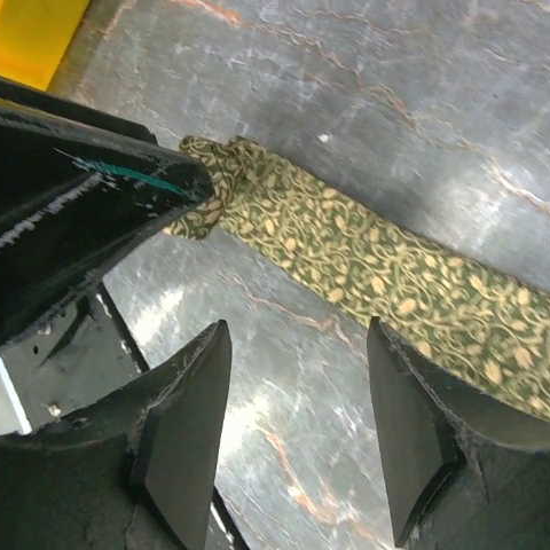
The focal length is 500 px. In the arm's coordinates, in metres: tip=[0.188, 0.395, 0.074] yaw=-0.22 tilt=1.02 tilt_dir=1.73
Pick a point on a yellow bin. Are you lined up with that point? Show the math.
Yellow bin: at (10, 34)
Spot straight below the gripper: (381, 320)
Offset right in the image: about -0.210 m
Offset up in the image: about 0.160 m
Image right, in the arm's axes = (cos(yaw), sin(yaw)) = (cos(-0.22), sin(-0.22)) = (0.976, -0.218)
Image up, in the arm's axes = (-sin(yaw), cos(yaw)) = (0.218, 0.976)
Move = offset right * image right + offset up * image up = -0.210 * (0.976, -0.218) + 0.160 * (0.218, 0.976) = (-0.170, 0.202) m
Goal = tip + move = (0.188, 0.395) + (-0.170, 0.202) = (0.018, 0.597) m
Length of the move = sqrt((-0.170)^2 + 0.202^2) = 0.264 m
Lined up (within 0.02 m)? 0.264 >= 0.02, so no
